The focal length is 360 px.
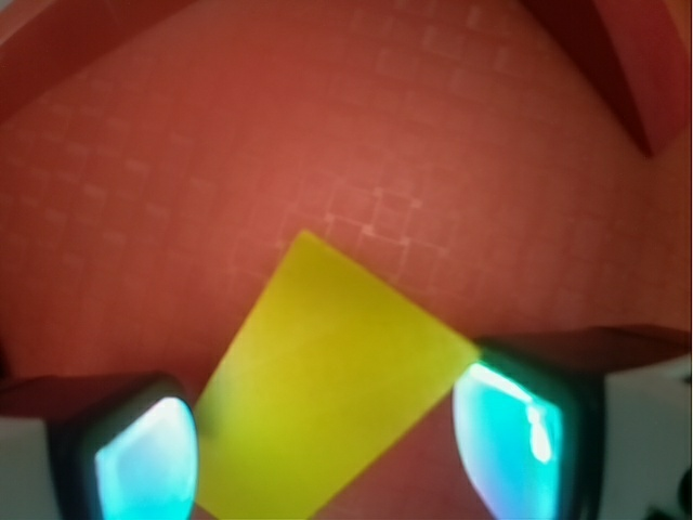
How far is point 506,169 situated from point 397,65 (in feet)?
0.107

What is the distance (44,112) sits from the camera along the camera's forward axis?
0.259ft

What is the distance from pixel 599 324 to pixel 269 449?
2.86 inches

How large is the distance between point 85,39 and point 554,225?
0.113m

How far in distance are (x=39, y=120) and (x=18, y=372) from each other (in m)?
0.060

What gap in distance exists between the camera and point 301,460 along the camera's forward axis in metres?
0.061

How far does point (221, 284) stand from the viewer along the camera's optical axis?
0.252ft

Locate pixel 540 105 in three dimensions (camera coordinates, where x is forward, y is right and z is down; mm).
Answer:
(75, 46, -35)

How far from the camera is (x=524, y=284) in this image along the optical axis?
0.075 metres

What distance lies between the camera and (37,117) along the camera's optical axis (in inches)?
3.11

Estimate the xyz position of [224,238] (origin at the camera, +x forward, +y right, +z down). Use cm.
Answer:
(7.7, -2.2, -0.6)

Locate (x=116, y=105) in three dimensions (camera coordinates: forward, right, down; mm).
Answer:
(78, -49, -36)

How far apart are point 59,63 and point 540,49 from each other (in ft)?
0.364

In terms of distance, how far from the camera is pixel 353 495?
0.075 metres

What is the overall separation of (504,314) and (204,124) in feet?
0.252

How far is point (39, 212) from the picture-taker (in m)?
0.078

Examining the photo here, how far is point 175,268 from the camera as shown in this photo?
77 millimetres

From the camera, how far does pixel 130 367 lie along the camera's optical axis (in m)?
0.077
